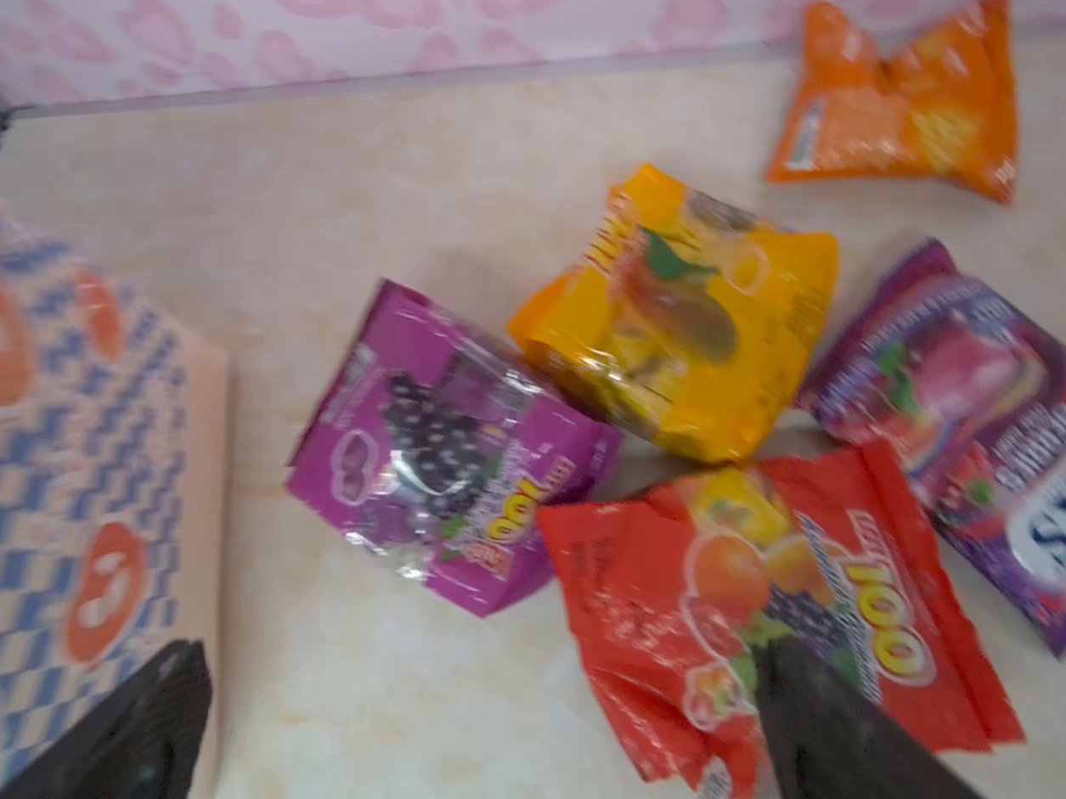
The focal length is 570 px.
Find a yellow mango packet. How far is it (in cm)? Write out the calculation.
Position in the image: (678, 331)
Edge pixels: (583, 259), (805, 371)
Apparent size = √((805 - 583)² + (371 - 259)²) = 249 px
Physical size ≈ 12.8 cm
Depth = focal length · physical size / apparent size = 570 · 12.8 / 249 = 29.3 cm
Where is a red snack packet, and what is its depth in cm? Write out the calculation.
Position in the image: (763, 550)
Edge pixels: (586, 671), (951, 586)
Apparent size = √((951 - 586)² + (671 - 586)²) = 375 px
Physical size ≈ 17.7 cm
Depth = focal length · physical size / apparent size = 570 · 17.7 / 375 = 26.9 cm
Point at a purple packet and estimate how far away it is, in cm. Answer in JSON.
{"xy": [1057, 476], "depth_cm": 28.3}
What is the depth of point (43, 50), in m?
0.602
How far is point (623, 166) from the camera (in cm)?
44.0
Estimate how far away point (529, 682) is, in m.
0.320
